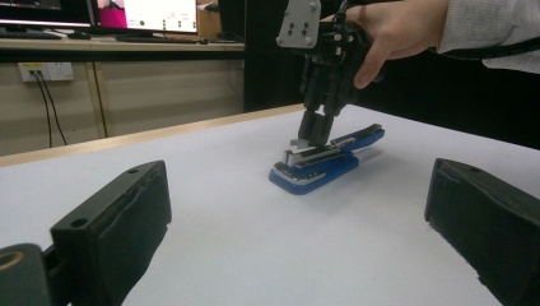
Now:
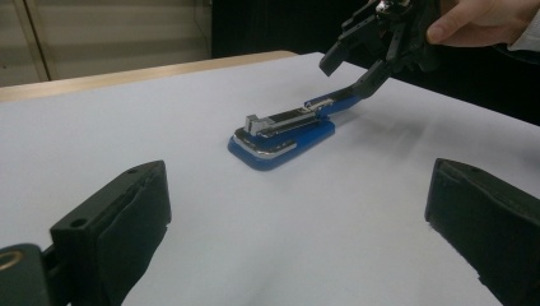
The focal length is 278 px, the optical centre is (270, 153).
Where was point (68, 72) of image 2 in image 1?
[121, 131]
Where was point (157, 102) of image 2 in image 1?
[209, 146]
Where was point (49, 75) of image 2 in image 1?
[106, 134]
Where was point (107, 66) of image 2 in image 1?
[154, 125]
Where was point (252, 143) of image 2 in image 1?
[289, 173]
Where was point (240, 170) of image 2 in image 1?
[280, 194]
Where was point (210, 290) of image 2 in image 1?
[264, 275]
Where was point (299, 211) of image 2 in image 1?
[331, 223]
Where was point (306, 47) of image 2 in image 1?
hidden
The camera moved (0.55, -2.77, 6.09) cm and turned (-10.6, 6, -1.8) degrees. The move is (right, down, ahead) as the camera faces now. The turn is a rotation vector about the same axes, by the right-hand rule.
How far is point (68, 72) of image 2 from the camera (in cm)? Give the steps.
Match in image 1: (121, 131)
Lens distortion: small
With the camera's turn undone = (121, 131) rotated by (10.6, -6, 1.8) degrees = (76, 69)
Parallax in x = 76 − 68 = 8 px, too small to triangulate
Depth by eye ≈ 125.2 cm
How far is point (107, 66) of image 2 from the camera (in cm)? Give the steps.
Match in image 1: (154, 125)
Lens distortion: small
With the camera's turn undone = (154, 125) rotated by (10.6, -6, 1.8) degrees = (114, 64)
Parallax in x = 114 − 107 = 7 px, too small to triangulate
Depth by eye ≈ 135.5 cm
